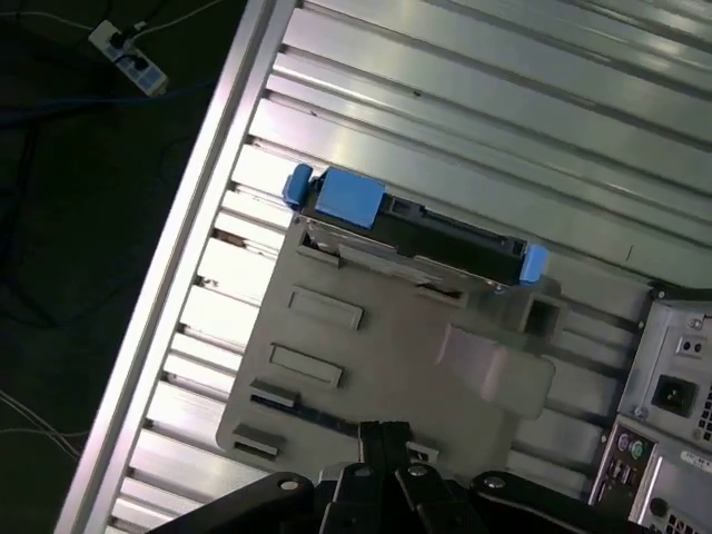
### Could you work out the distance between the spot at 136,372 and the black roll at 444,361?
not visible

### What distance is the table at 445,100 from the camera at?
14.0 inches

